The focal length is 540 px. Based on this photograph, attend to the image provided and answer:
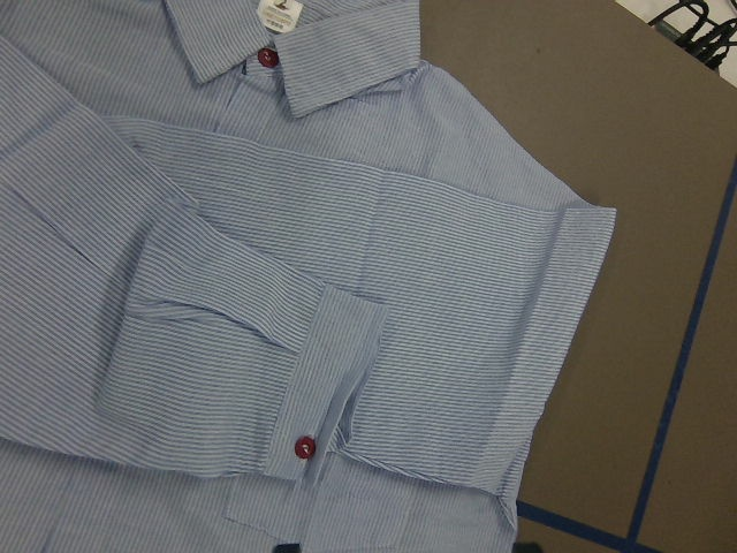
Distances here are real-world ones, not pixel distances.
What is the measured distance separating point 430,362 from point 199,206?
177 millimetres

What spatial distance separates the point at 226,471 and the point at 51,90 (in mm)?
236

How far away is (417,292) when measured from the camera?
360mm

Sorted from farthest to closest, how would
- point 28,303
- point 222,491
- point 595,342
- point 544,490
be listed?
point 595,342 > point 544,490 > point 222,491 > point 28,303

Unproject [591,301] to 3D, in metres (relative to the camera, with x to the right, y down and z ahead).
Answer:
(0.169, 0.016, 0.407)

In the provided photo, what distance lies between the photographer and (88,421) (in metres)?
0.289

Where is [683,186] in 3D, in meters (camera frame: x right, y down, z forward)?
(0.262, -0.078, 0.445)

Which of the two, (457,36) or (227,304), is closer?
(227,304)

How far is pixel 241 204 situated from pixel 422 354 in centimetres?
15.1

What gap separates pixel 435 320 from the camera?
364mm

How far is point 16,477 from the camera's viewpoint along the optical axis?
10.95 inches

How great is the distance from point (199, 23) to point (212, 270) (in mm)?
151

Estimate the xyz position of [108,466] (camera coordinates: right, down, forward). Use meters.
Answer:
(-0.142, 0.102, 0.292)

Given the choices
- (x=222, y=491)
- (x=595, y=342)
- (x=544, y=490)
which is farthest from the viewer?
(x=595, y=342)

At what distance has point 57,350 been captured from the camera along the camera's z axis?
289 mm

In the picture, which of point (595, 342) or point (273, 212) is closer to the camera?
point (273, 212)

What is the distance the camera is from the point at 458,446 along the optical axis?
13.47 inches

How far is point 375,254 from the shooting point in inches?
13.92

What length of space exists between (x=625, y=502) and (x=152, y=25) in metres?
0.461

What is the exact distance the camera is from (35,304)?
0.942 ft

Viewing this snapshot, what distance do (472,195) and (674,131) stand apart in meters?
0.203

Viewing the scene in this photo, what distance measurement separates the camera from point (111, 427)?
291mm
